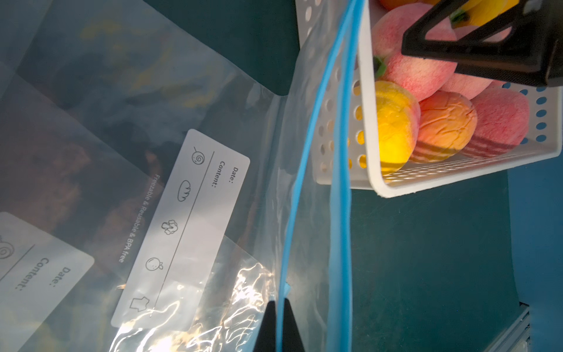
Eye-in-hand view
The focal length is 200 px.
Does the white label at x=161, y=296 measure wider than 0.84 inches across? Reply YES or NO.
YES
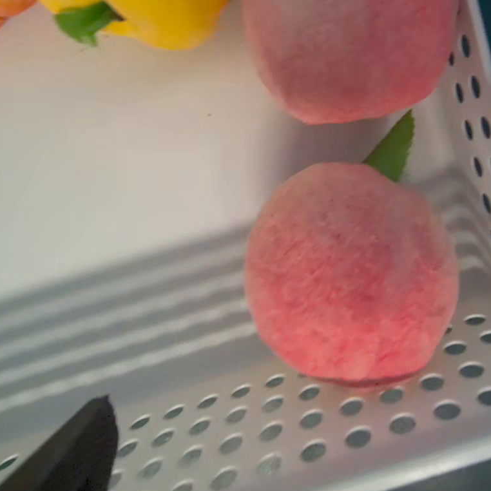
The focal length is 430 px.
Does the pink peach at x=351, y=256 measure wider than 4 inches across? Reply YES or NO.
NO
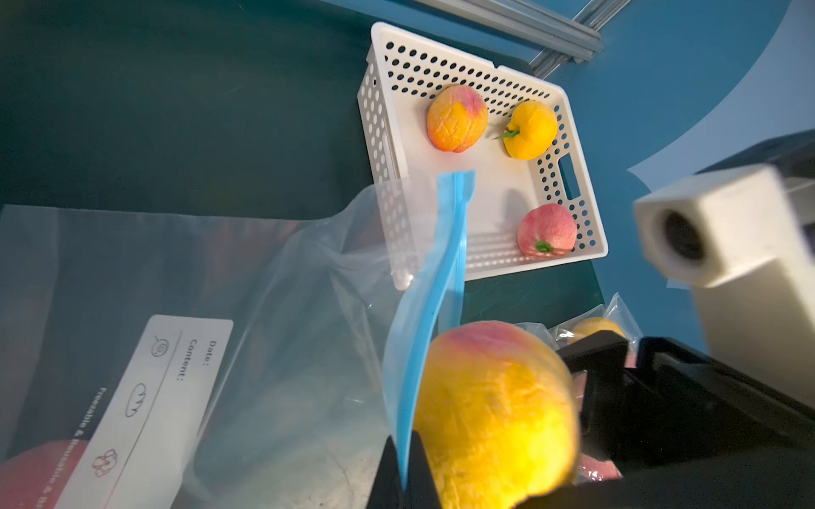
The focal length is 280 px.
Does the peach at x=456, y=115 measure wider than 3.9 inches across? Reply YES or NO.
NO
